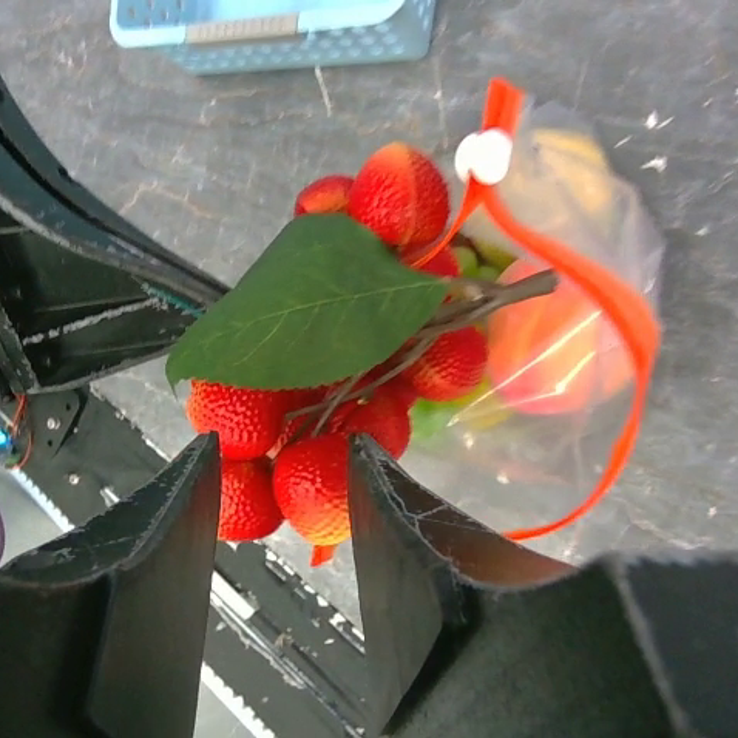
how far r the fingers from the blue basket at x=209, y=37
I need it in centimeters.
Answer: 31.9
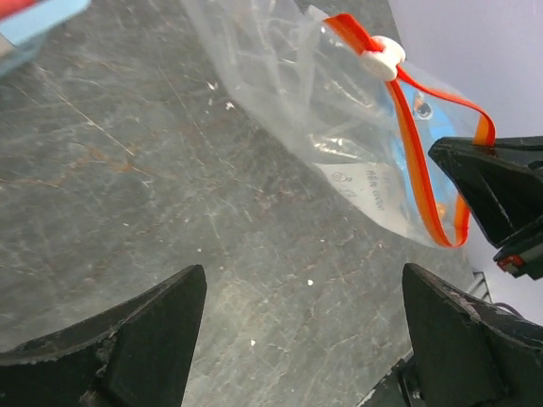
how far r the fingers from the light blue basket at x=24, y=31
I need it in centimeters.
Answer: 17.7
